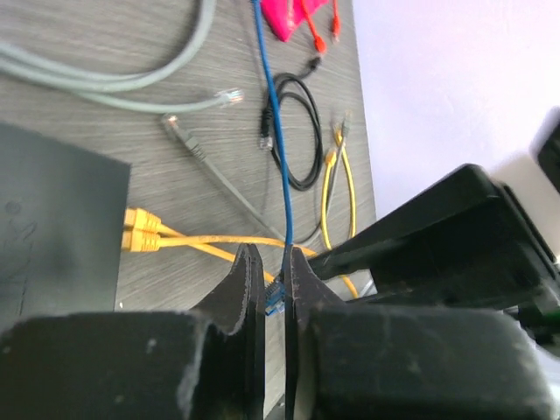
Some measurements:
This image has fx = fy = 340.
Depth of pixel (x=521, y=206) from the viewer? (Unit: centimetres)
17.8cm.
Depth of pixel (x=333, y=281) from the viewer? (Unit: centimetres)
50.2cm.
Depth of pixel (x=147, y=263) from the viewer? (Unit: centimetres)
23.0cm.
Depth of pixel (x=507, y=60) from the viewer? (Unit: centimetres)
59.4cm.
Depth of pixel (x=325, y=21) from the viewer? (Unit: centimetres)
54.1cm.
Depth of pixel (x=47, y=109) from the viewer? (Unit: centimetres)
18.2cm.
